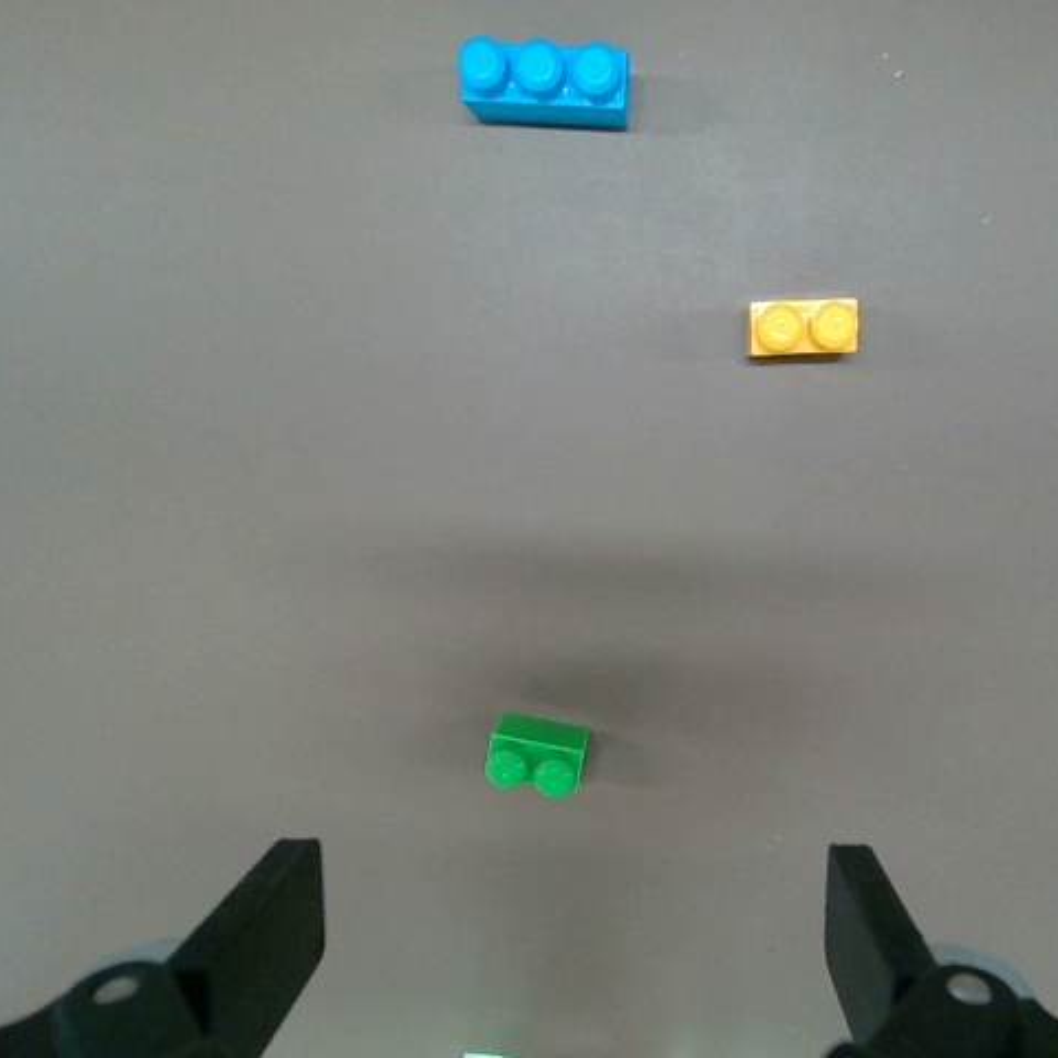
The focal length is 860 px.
Rotate this picture by 180°. Which side is the blue three-stud brick at (547, 80) on relative to the yellow block at (803, 329), right or left?
1: right
2: left
Answer:
1
If every pixel's x were replaced by width minus x, which side would the yellow block at (803, 329) land on, left or right?
1: left
2: right
Answer:
1
